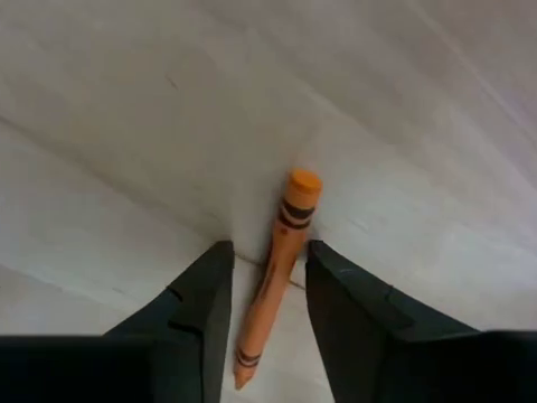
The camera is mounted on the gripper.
### Q: lateral offset of the orange crayon from the end effector's fingertips. Reply in plain English.
Around 0.6 cm right.

### how far is the orange crayon off the gripper line vertically in the hand cam
Reply in plain English.
Approximately 2.5 cm up.

